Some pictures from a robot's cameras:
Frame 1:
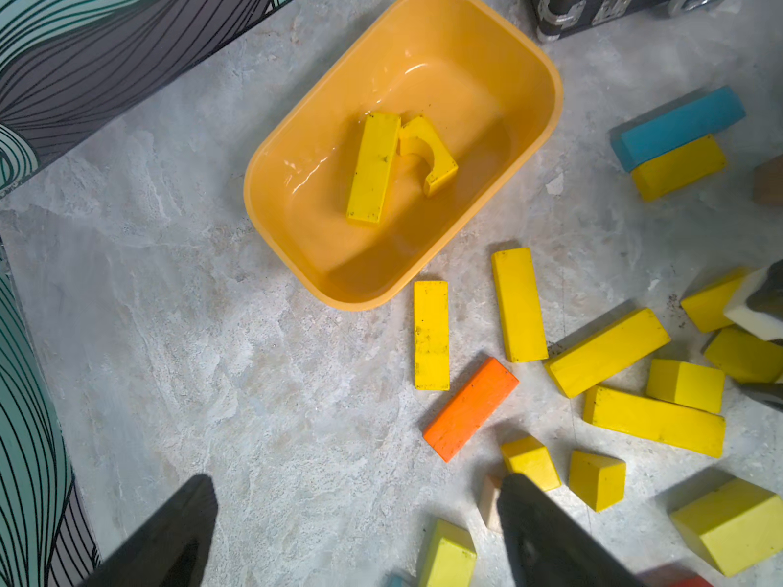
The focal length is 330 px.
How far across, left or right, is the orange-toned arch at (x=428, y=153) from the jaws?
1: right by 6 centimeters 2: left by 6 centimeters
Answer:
1: right by 6 centimeters
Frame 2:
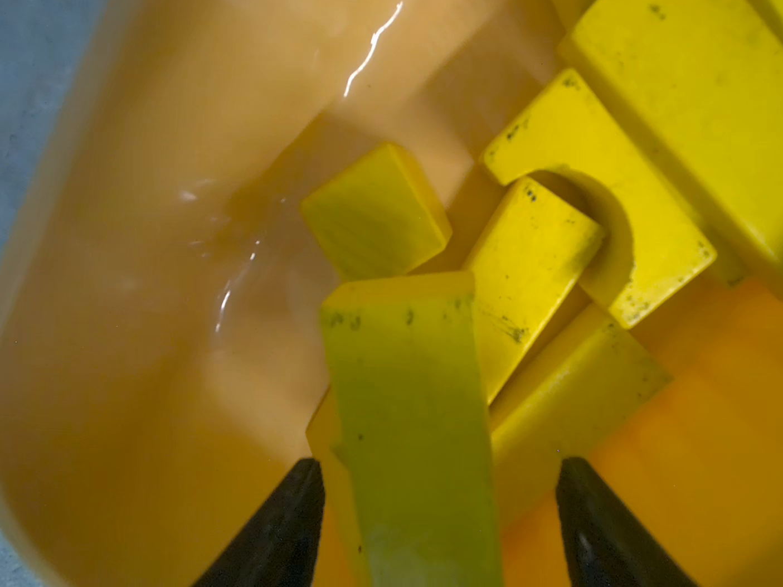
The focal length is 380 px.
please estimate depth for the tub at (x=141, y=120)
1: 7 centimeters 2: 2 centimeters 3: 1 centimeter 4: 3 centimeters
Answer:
1: 7 centimeters
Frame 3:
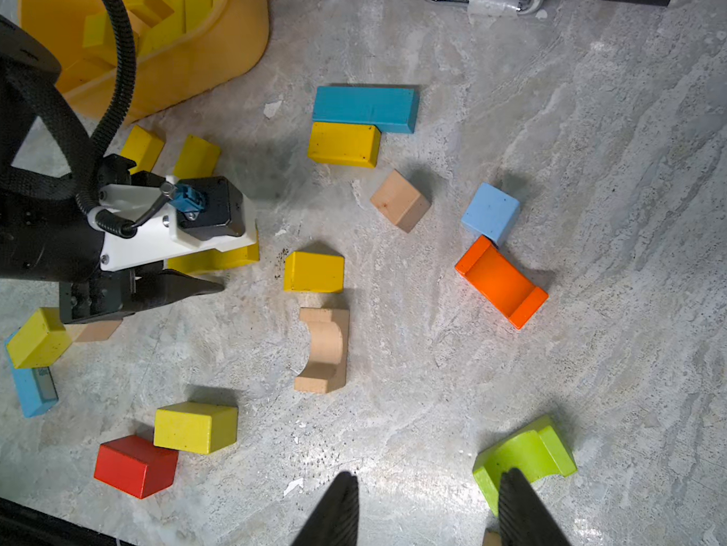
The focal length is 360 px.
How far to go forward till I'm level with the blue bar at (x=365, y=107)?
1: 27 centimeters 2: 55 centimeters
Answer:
1: 27 centimeters
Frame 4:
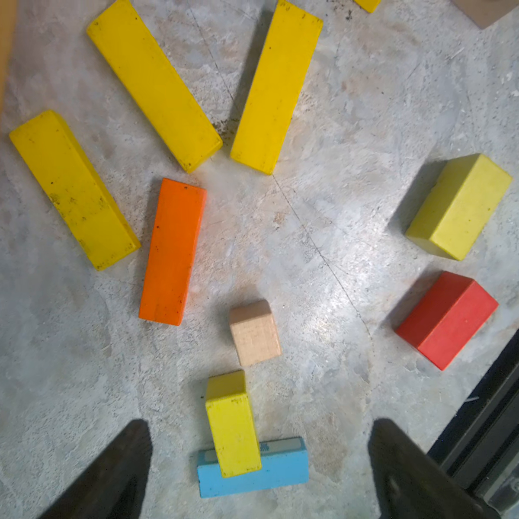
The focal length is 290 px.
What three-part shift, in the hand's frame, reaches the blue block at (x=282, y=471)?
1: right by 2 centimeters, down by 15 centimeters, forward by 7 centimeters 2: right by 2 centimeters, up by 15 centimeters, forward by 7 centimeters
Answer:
1: right by 2 centimeters, down by 15 centimeters, forward by 7 centimeters
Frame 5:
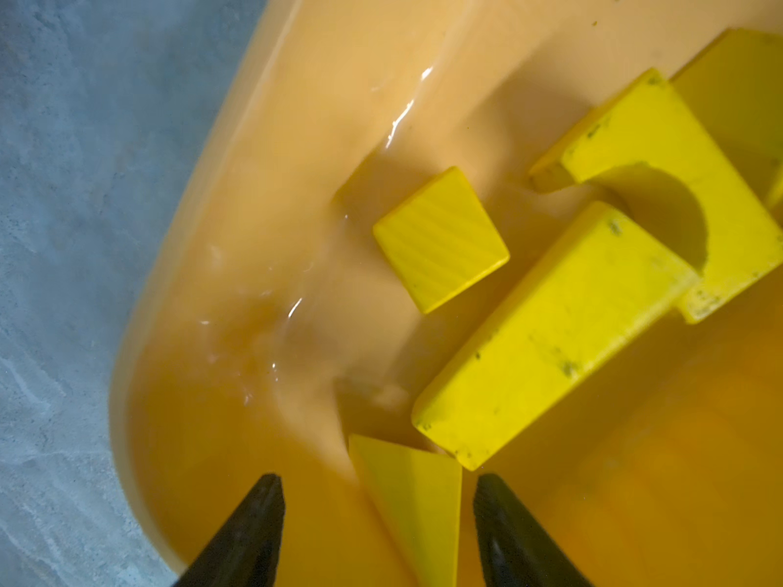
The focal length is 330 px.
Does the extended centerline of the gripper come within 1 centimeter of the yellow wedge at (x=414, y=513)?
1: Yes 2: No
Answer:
2: No
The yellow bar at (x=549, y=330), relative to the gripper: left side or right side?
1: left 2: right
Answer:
2: right
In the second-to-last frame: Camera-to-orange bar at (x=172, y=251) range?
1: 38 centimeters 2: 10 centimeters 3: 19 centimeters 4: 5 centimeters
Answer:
3: 19 centimeters
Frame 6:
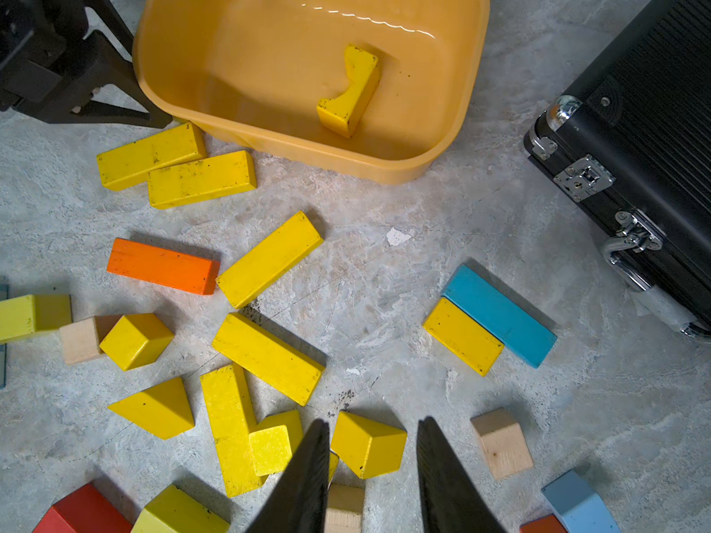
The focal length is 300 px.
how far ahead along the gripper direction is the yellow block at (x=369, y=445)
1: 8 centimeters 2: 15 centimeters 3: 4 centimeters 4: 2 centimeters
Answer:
1: 8 centimeters
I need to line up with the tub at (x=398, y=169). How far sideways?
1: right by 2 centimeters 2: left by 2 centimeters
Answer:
1: right by 2 centimeters
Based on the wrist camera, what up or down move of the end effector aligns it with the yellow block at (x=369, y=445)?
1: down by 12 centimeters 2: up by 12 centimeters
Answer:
1: down by 12 centimeters
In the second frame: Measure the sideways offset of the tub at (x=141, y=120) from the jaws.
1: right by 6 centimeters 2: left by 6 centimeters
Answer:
2: left by 6 centimeters
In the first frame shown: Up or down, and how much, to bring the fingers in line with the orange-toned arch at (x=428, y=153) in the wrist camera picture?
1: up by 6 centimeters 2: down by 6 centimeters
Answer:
1: up by 6 centimeters
